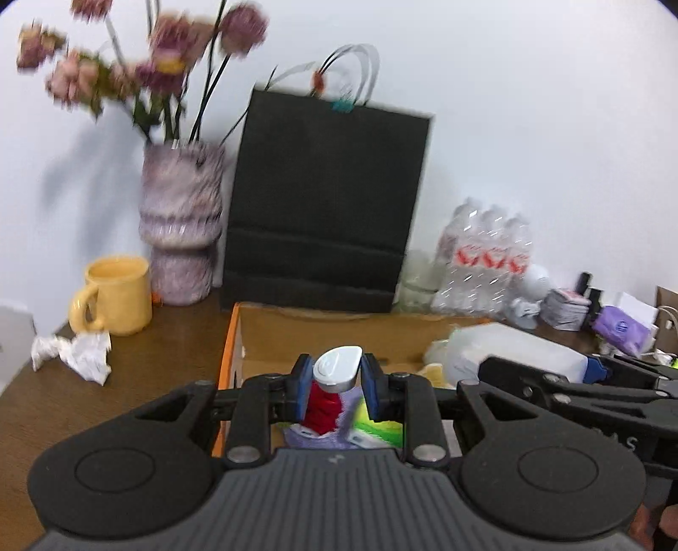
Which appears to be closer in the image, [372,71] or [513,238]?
[372,71]

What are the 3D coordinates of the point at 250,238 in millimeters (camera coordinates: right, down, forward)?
(-118, -63, 419)

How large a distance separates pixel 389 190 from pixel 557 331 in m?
0.53

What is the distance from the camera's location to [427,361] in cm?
37.1

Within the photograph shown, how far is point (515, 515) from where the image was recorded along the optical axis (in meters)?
0.04

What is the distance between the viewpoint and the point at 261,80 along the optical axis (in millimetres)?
429

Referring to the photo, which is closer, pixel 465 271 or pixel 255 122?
pixel 255 122

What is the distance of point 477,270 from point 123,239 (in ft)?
2.19

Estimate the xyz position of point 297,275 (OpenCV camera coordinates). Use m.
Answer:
(-0.056, -0.012, 0.447)

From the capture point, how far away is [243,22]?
253 millimetres

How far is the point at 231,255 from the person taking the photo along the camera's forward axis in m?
0.42

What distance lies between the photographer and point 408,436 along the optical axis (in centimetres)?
6.6

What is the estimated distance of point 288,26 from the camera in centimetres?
39.4

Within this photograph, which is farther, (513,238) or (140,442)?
(513,238)

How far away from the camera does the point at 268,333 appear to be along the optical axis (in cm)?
34.9

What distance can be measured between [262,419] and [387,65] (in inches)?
21.94

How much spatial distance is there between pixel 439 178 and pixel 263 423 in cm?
55.0

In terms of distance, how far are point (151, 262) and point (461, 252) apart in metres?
0.52

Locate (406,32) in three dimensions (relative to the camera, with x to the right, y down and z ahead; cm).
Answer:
(12.1, -44.2, 41.5)

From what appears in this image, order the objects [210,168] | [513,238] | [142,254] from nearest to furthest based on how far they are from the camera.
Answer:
[210,168] < [142,254] < [513,238]

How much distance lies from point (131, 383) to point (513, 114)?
748mm

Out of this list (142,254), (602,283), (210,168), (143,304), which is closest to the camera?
(143,304)

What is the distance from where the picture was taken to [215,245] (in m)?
0.47
